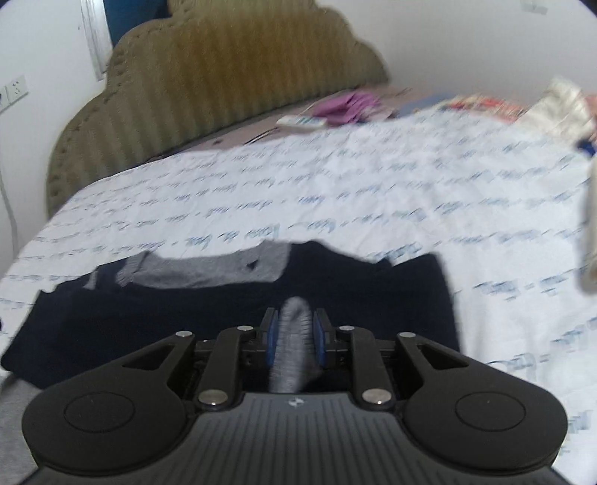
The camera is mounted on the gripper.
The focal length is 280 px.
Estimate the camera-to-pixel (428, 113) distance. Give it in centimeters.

59.1

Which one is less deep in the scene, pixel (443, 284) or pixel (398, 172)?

pixel (443, 284)

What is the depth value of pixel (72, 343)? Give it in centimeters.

19.2

